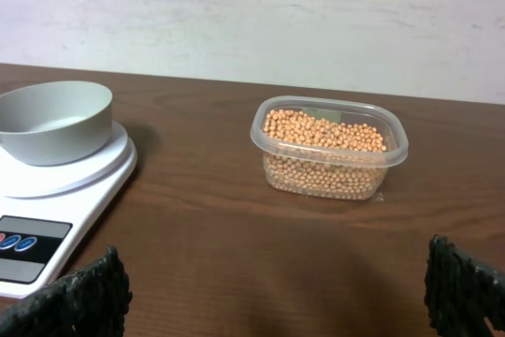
From the camera, how far is the scale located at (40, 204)?
=> 28.1 cm
Figure out the distance from the fingertips to the empty-looking bowl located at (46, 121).
=> 37.7 cm
The scale is on the left or the right of the end effector?
=> Left
